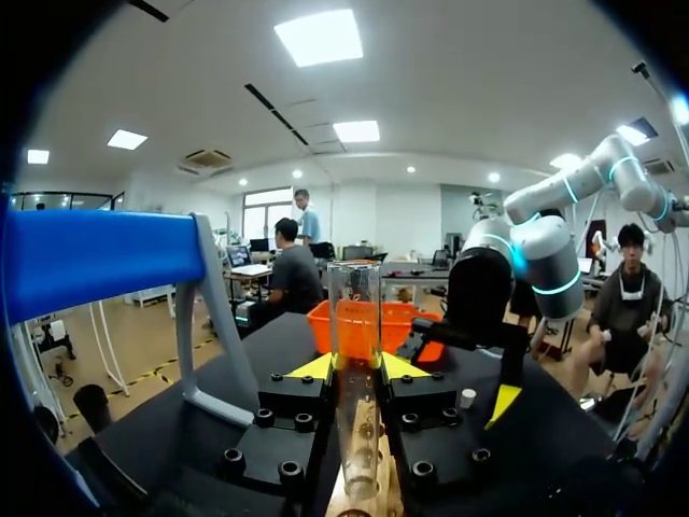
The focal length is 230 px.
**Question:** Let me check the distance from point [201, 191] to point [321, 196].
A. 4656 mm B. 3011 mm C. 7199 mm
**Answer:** B

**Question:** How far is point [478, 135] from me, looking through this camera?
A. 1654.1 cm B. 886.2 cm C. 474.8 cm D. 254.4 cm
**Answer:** D

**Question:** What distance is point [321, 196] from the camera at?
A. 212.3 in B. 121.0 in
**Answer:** A

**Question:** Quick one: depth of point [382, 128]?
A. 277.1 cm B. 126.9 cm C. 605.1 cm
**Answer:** A

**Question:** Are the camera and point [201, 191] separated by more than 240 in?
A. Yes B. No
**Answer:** B

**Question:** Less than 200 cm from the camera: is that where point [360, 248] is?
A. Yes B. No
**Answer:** B

